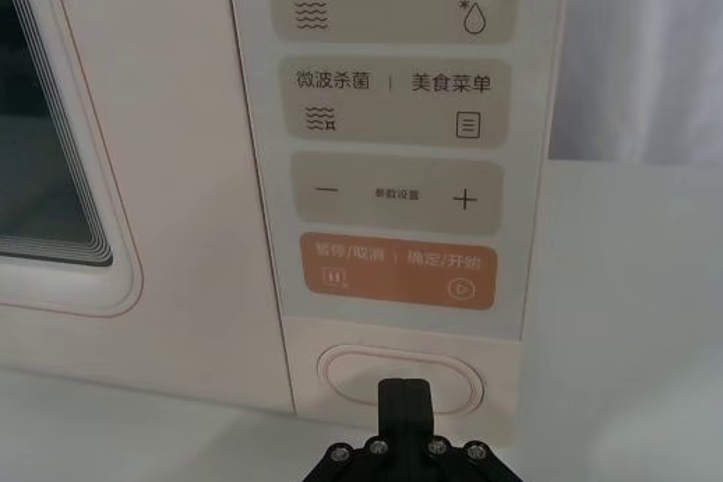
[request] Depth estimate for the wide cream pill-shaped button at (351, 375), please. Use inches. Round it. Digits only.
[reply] 8
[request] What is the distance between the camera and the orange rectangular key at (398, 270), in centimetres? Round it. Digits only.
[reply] 16
